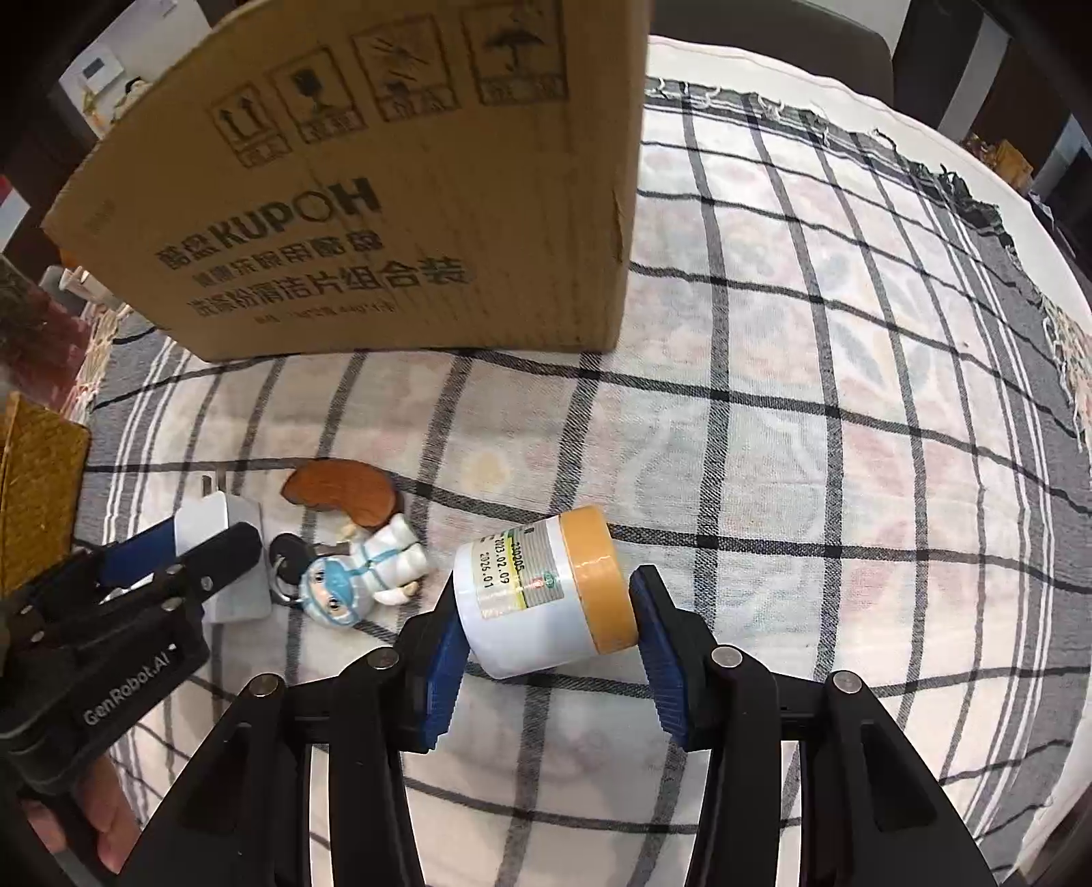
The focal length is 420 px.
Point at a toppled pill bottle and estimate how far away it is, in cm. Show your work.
Pixel: (540, 592)
Endpoints: (460, 620), (621, 572)
Span in the image = sqrt((621 - 460)^2 + (620 - 572)^2) = 168 px
Actual span ≈ 3.9 cm
Distance = focal length * actual span / span in the image = 420 * 3.9 / 168 = 9.8 cm
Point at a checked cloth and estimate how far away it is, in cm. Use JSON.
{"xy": [824, 423], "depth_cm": 14.8}
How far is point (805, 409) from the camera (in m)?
0.150
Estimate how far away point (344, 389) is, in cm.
16.9
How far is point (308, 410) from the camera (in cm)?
16.8
